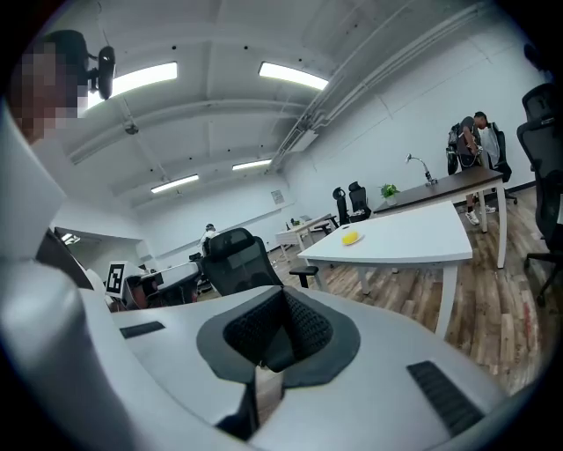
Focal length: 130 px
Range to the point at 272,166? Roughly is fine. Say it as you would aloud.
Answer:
five hundred four centimetres
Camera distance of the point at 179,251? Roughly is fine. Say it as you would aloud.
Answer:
three hundred seventy-one centimetres
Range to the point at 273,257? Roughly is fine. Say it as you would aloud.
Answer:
four hundred fourteen centimetres
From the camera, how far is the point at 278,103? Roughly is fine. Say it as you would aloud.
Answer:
two hundred thirty-two centimetres
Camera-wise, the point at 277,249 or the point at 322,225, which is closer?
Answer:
the point at 322,225
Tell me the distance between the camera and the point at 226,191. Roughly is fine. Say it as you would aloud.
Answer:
four hundred sixty-six centimetres
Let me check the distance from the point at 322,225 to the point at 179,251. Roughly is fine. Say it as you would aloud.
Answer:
four hundred forty-six centimetres
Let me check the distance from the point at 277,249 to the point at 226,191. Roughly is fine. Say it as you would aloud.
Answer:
two hundred ninety-two centimetres
